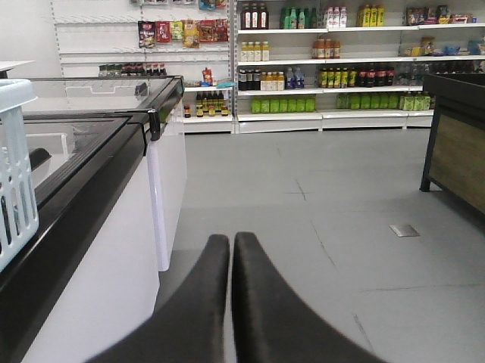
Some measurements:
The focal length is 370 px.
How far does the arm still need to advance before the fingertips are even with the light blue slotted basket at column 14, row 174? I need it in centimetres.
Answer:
21.6 centimetres
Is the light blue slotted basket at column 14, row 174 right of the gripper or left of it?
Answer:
left
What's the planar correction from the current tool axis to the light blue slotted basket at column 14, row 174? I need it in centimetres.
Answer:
left: 19.3 centimetres; down: 6.1 centimetres
